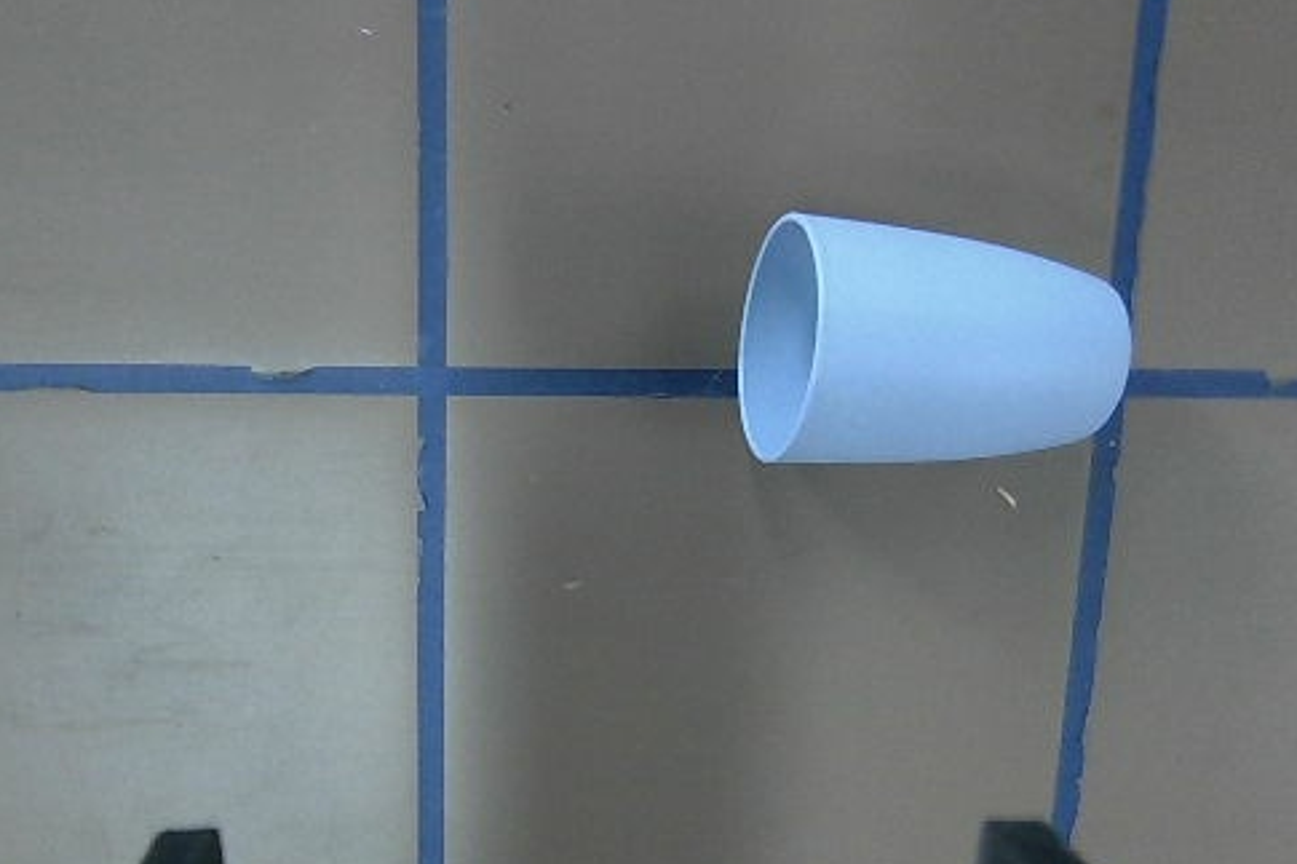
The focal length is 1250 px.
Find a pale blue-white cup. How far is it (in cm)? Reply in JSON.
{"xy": [899, 343], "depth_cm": 36.1}
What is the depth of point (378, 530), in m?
0.45
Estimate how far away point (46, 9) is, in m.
0.41
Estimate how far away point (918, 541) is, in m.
0.45
